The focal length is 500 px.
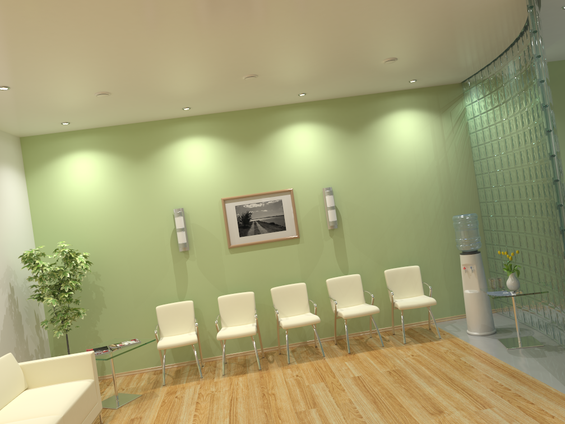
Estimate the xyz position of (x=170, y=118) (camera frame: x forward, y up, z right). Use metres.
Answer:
(6.74, 1.27, -1.52)

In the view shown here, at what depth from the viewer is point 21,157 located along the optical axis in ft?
21.5

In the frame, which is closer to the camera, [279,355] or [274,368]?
[274,368]

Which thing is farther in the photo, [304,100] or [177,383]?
[304,100]

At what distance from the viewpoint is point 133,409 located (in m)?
5.35

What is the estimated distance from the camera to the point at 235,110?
6837 millimetres

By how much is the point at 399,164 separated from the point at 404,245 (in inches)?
45.9

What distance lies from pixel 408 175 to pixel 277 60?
9.94 ft

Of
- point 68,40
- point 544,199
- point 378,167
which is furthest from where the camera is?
point 378,167

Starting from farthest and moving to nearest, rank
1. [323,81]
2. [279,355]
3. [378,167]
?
[378,167] > [279,355] > [323,81]

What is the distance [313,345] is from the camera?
22.3ft

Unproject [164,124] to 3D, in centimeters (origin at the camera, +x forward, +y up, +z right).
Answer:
(677, 119, -161)

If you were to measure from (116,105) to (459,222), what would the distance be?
437 centimetres

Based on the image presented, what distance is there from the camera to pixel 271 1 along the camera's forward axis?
3.51 m

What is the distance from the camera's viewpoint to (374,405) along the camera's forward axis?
14.9 feet

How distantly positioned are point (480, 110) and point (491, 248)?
1928mm

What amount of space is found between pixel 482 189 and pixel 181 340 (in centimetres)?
456

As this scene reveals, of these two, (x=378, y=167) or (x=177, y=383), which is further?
(x=378, y=167)

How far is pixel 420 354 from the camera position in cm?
580

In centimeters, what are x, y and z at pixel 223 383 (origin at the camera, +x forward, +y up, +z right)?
(577, -199, -69)

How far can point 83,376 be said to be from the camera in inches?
196

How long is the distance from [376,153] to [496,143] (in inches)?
61.5

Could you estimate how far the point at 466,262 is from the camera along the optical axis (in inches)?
245
